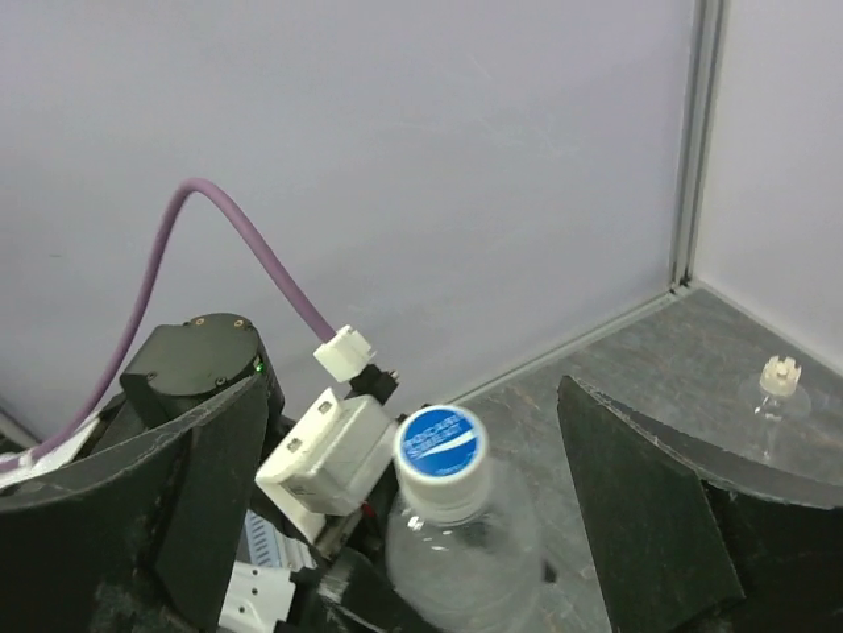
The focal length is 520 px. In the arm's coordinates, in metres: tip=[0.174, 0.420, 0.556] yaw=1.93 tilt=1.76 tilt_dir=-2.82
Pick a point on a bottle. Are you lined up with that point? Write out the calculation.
Bottle: pixel (464, 547)
Spot straight below the gripper: (428, 437)
Gap right in the image ~ 0.003 m
Gap up in the image ~ -0.015 m
Image right, in the arm's axes = (cos(yaw), sin(yaw)) = (cos(1.93), sin(1.93)) = (-0.352, 0.936)
Image up, in the arm's axes = (-sin(yaw), cos(yaw)) = (-0.936, -0.352)
Move = gap right * image right + gap up * image up = 0.003 * (-0.352, 0.936) + (-0.015) * (-0.936, -0.352) = (0.013, 0.008) m
New position = tip + move = (0.174, 0.420) + (0.013, 0.008) = (0.187, 0.428) m
Length of the move = sqrt(0.013**2 + 0.008**2) = 0.015 m
Lined up (within 0.02 m)? 0.015 < 0.02, so yes
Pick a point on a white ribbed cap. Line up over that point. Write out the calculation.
White ribbed cap: pixel (443, 467)
Spot straight below the gripper: (428, 437)
Gap right in the image ~ 0.003 m
Gap up in the image ~ -0.009 m
Image right, in the arm's axes = (cos(yaw), sin(yaw)) = (cos(1.93), sin(1.93)) = (-0.352, 0.936)
Image up, in the arm's axes = (-sin(yaw), cos(yaw)) = (-0.936, -0.352)
Move = gap right * image right + gap up * image up = 0.003 * (-0.352, 0.936) + (-0.009) * (-0.936, -0.352) = (0.007, 0.006) m
New position = tip + move = (0.174, 0.420) + (0.007, 0.006) = (0.181, 0.426) m
Length of the move = sqrt(0.007**2 + 0.006**2) = 0.009 m
Lined up before moving (within 0.02 m)? 0.009 < 0.02, so yes
